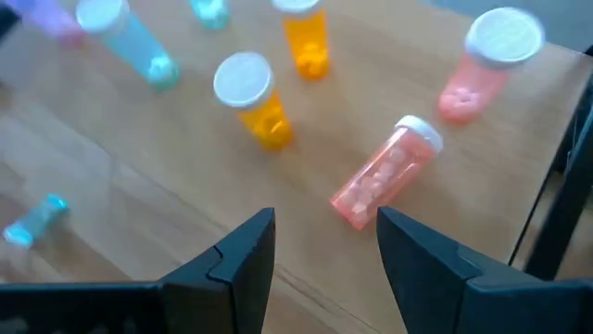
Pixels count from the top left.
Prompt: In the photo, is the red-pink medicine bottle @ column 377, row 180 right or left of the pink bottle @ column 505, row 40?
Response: left

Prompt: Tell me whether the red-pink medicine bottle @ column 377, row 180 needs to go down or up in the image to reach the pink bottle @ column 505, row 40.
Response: up

